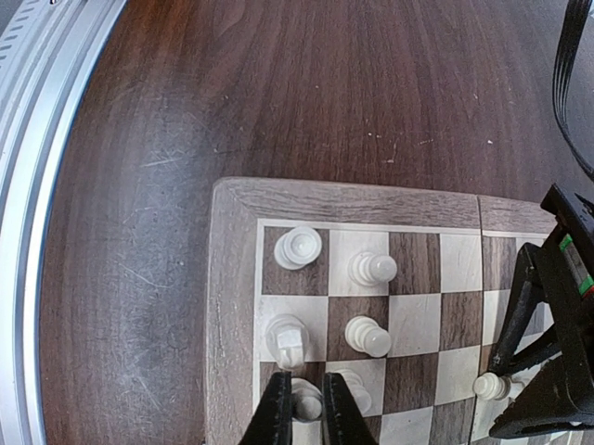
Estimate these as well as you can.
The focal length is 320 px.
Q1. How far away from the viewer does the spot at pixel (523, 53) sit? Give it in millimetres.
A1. Somewhere near 235 millimetres.

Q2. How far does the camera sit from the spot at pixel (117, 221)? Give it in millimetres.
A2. Maybe 153 millimetres.

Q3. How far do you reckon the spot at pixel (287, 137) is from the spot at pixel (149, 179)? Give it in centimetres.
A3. Best guess: 8.2 centimetres.

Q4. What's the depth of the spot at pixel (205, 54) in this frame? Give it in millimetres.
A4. That's 180 millimetres.

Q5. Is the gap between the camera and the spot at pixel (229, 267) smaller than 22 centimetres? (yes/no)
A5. yes

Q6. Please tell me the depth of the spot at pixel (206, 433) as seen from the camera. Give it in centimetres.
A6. It's roughly 11.9 centimetres from the lens.

